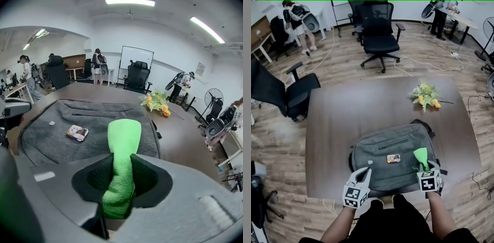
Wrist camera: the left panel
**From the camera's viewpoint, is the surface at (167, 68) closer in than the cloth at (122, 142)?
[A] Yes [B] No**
[B]

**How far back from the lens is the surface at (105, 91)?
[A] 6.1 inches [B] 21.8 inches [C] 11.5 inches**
[B]

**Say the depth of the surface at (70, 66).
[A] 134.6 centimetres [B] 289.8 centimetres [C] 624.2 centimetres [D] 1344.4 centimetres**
[B]

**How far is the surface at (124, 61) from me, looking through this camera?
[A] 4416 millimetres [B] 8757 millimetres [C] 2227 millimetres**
[C]

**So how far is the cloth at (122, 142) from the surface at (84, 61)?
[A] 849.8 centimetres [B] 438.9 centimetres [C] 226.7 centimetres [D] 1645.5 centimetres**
[B]

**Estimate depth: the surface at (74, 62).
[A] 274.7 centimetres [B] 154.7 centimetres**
[A]

